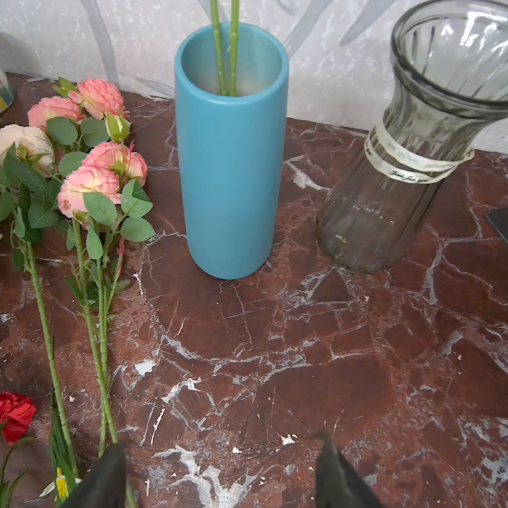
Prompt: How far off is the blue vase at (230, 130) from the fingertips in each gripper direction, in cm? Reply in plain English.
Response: The move is 0.6 cm right, 7.2 cm up and 15.3 cm forward.

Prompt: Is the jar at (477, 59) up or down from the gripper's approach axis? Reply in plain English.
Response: In the gripper's own frame, pointing straight at the jar at (477, 59) requires the gripper to move up.

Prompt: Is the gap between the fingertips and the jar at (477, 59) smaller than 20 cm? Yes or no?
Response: no

